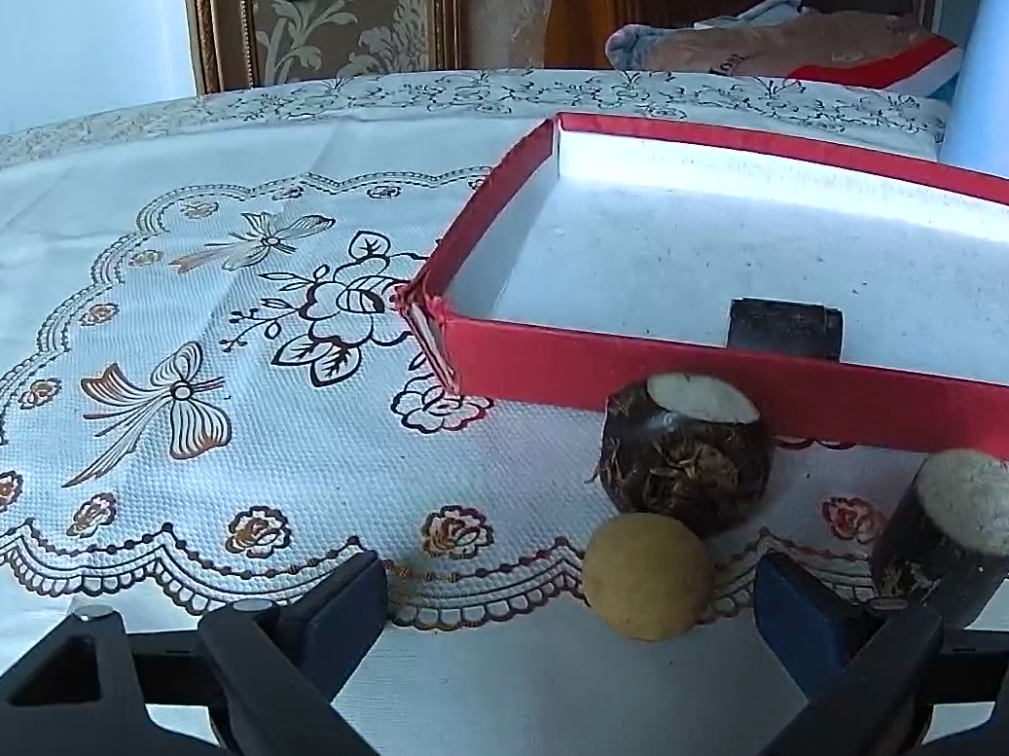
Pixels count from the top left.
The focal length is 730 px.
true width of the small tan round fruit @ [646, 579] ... 2.8 centimeters
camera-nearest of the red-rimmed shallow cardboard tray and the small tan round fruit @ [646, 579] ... the small tan round fruit
